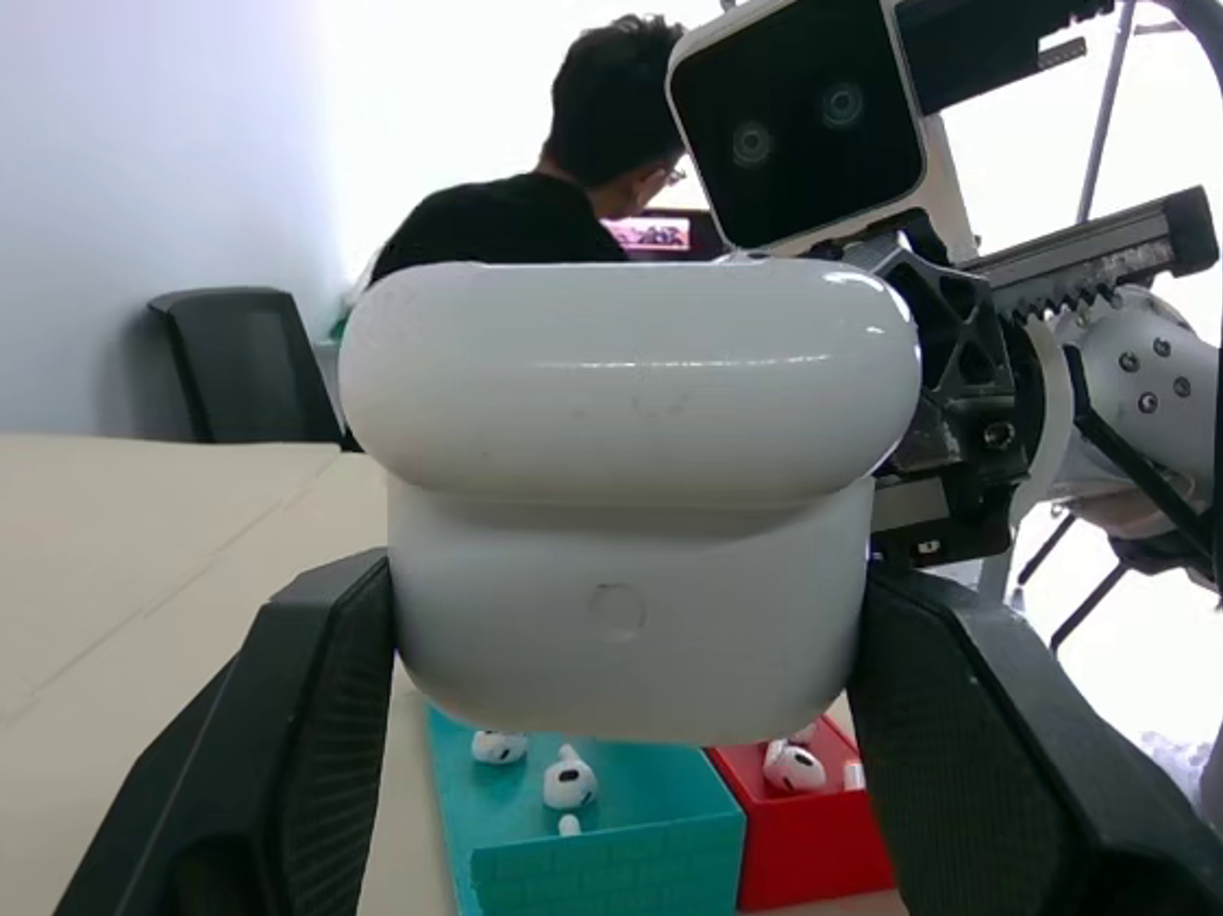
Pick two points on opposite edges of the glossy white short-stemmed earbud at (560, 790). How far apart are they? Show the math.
True span ≈ 2.1 cm
Opposite edges: (546, 805), (586, 765)
Span in pixels = √((586 - 546)² + (805 - 765)²) = 57 px
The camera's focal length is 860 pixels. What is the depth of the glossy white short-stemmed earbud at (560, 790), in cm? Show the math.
Distance from the camera = focal length × true span / span in pixels = 860 × 2.1 / 57 = 31.7 cm
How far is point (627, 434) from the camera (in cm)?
7.7
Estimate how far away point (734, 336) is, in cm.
7.6
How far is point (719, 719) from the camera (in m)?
0.09
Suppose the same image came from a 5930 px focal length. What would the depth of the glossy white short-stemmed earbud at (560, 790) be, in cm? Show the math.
Distance from the camera = focal length × true span / span in pixels = 5930 × 2.1 / 57 = 218.5 cm
